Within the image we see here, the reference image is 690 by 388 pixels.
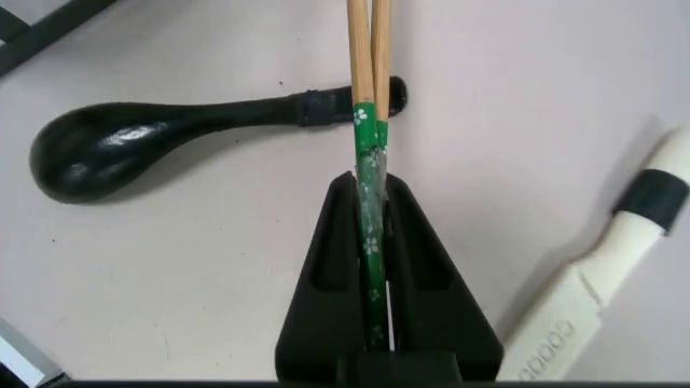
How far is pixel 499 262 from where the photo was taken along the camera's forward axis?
143 mm

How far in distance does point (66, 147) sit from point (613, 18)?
239mm

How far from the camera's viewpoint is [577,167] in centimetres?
15.0

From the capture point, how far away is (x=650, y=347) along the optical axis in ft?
0.47

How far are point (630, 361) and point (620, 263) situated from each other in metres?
0.04

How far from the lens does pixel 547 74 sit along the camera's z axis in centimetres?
15.3

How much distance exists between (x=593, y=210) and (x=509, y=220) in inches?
1.51

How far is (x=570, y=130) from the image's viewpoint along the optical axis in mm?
151

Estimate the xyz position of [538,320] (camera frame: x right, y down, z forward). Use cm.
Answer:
(7.9, 5.1, 14.0)

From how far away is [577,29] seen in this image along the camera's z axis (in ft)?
0.51

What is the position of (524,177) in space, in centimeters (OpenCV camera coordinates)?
(7.7, -0.7, 14.7)

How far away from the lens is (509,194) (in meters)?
0.15

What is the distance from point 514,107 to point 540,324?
0.09 meters

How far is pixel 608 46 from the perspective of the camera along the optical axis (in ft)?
0.52

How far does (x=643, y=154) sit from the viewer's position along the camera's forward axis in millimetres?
153

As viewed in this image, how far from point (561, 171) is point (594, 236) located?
0.03m

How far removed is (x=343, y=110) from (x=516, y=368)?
0.13m

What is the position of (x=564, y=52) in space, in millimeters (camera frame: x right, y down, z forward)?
(99, -64, 155)
